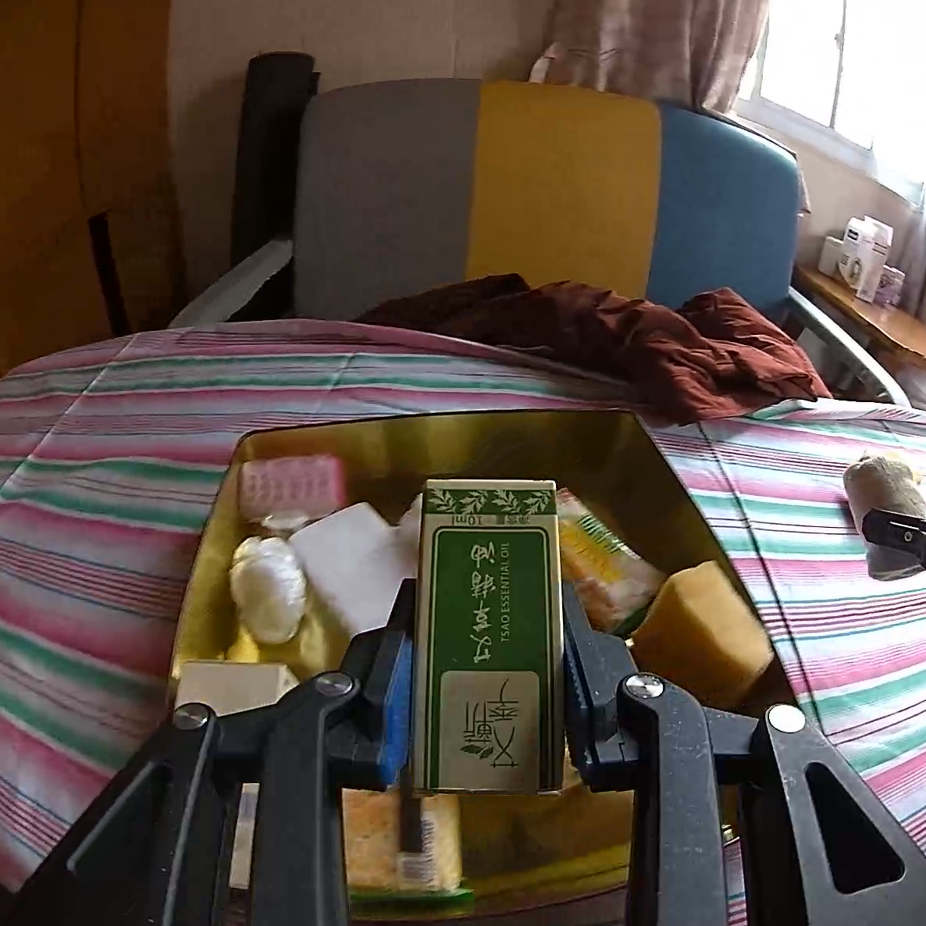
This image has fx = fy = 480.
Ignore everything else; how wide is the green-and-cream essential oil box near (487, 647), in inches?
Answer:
About 1.2 inches
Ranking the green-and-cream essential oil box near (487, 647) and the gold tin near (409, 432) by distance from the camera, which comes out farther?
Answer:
The gold tin
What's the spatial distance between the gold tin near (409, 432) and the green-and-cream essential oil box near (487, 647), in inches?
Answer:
About 9.5 inches
